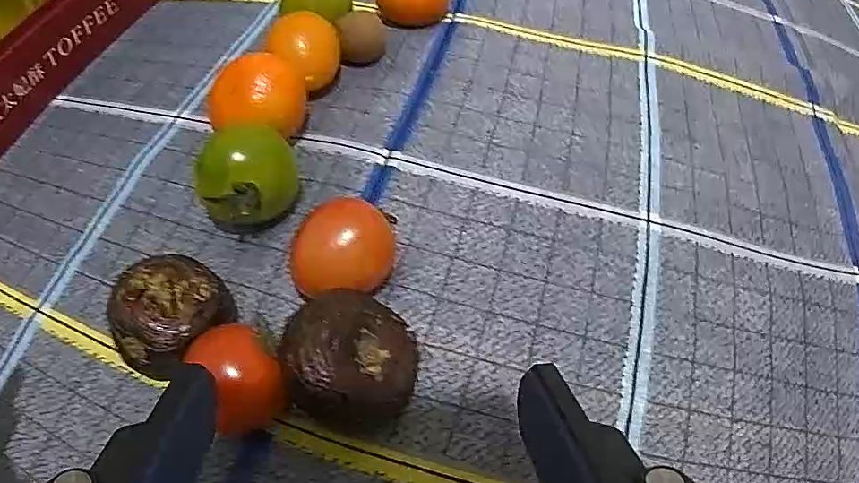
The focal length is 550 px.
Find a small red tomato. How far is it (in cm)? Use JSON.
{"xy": [237, 378], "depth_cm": 13.6}
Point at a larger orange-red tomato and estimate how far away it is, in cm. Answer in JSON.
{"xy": [342, 245], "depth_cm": 15.9}
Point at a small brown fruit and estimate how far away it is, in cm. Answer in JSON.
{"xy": [360, 35], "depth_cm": 24.0}
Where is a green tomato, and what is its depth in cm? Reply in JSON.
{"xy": [246, 174], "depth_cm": 17.6}
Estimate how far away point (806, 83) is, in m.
0.23
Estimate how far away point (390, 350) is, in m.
0.14
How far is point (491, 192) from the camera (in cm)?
20.0
